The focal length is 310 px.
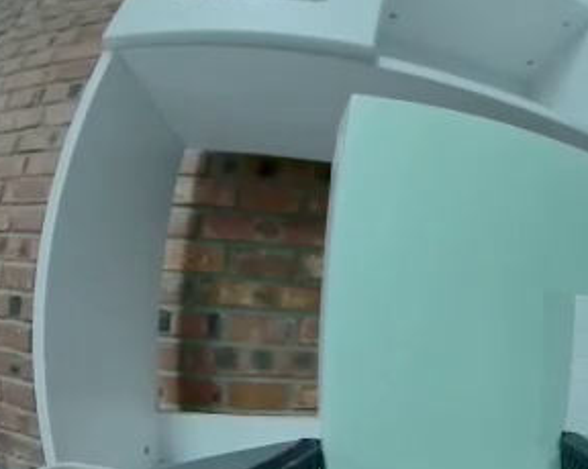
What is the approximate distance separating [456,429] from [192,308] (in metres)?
0.565

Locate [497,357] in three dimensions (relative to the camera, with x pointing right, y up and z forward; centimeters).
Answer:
(5.3, -3.4, 6.7)

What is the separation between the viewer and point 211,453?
44.1 centimetres

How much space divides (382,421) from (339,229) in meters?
0.052

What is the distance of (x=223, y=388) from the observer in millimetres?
540

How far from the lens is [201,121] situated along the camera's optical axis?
1.575 feet

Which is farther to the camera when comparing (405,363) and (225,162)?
(225,162)

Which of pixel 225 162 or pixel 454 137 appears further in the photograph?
pixel 225 162

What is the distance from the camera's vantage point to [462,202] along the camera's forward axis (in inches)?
3.17

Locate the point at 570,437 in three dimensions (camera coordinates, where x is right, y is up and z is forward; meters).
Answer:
(0.074, -0.059, 0.051)

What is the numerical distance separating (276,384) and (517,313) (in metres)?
0.528

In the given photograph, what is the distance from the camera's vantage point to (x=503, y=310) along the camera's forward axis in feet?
0.231

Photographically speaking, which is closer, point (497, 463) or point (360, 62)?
point (497, 463)

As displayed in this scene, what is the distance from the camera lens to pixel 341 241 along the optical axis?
0.273ft

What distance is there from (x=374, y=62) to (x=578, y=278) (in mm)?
310

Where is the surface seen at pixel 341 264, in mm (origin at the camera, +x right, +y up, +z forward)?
(12, -8, 82)

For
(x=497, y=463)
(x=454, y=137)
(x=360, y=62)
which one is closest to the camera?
(x=497, y=463)

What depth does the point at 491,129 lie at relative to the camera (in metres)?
0.085

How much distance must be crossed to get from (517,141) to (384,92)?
29.7cm

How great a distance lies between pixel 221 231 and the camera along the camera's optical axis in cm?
60.4

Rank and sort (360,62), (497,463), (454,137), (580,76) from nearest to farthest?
(497,463), (454,137), (360,62), (580,76)

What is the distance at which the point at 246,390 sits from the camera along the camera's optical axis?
1.753ft

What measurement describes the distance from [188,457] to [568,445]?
0.547 m
